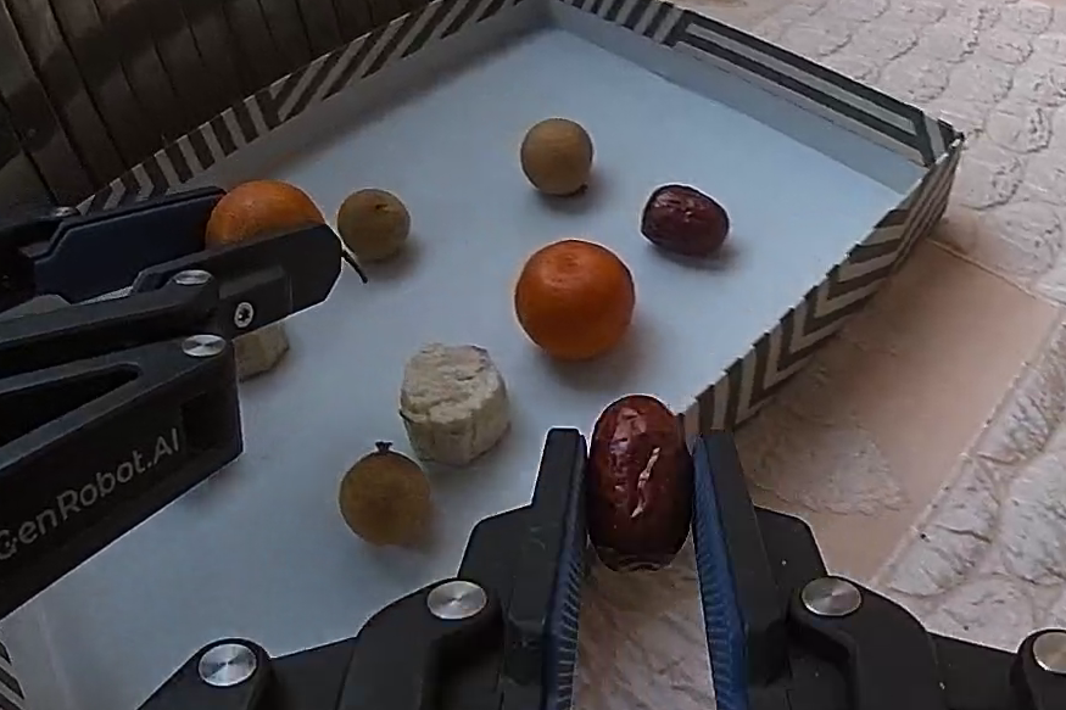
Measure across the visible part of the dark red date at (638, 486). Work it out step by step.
Real span ~ 2.8 cm
Edges: (638, 396), (638, 568)
Apparent span = 568 - 396 = 172 px
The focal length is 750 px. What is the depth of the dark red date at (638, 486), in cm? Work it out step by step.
Depth = focal length * real span / apparent span = 750 * 2.8 / 172 = 12.2 cm
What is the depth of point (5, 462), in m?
0.061
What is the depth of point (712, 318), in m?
0.226
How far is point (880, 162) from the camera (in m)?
0.258
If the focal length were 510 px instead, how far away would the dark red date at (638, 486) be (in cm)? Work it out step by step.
Depth = focal length * real span / apparent span = 510 * 2.8 / 172 = 8.3 cm
